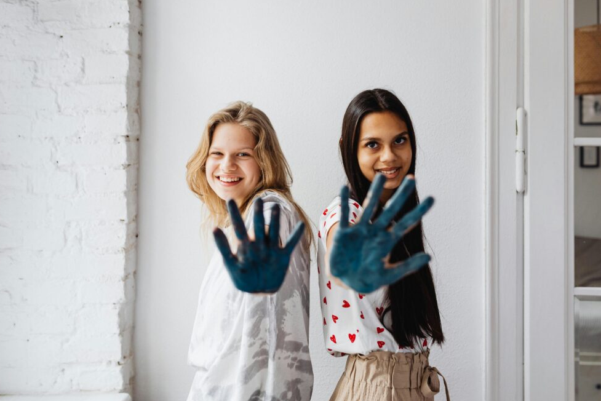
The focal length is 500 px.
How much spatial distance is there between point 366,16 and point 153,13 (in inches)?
28.6

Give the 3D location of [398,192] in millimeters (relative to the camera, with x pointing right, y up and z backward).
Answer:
(151, 12, -773)

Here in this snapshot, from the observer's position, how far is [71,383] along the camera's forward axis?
1662mm

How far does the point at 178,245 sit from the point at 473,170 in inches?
40.3

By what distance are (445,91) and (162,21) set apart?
0.99 meters

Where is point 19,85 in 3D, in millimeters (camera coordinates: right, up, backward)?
(-920, 376, -1658)

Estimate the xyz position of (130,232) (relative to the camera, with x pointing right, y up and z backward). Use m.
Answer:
(-0.56, -0.11, -1.68)

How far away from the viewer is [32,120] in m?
1.66

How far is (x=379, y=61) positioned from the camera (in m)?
1.67

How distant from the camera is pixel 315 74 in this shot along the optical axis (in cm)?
168

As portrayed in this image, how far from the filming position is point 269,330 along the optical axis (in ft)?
3.94

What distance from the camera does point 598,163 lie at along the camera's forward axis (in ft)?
5.35

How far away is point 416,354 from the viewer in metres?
1.21

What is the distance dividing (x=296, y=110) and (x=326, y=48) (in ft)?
0.75

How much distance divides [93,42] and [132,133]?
316mm

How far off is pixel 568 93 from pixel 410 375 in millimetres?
1072

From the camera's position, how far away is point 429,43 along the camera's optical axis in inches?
65.3

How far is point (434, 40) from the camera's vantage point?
1658 millimetres
